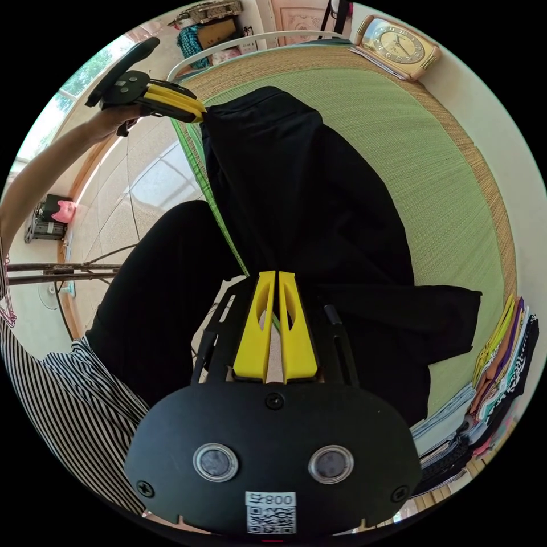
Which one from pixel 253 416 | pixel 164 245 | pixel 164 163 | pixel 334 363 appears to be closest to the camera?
pixel 253 416

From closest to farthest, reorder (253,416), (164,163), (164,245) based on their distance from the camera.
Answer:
(253,416)
(164,245)
(164,163)

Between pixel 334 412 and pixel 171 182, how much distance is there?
1.318 m

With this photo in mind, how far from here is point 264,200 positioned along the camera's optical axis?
20.0 cm

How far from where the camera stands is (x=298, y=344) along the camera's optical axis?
2.75 inches

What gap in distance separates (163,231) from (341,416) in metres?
0.279

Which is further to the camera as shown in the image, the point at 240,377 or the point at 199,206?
the point at 199,206

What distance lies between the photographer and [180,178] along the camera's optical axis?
0.851 m

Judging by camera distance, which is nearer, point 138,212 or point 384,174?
point 384,174

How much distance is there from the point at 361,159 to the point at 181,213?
0.302 m

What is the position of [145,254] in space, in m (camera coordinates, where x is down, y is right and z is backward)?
(-0.036, -0.194, -0.190)

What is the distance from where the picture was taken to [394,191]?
20.4cm

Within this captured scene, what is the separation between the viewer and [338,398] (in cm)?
4.4

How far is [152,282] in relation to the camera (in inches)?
7.55

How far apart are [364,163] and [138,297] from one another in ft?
1.323

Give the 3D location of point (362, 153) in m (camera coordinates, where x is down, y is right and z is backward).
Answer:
(-0.216, 0.149, -0.201)

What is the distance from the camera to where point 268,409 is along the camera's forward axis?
0.042m

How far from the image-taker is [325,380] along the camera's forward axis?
2.20 inches

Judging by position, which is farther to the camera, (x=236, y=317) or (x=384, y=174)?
(x=384, y=174)

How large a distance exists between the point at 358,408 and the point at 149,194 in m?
1.422

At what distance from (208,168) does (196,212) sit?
0.074 meters

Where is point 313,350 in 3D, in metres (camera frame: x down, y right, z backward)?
(0.032, 0.017, -0.067)

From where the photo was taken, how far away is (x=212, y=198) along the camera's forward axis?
0.215 meters
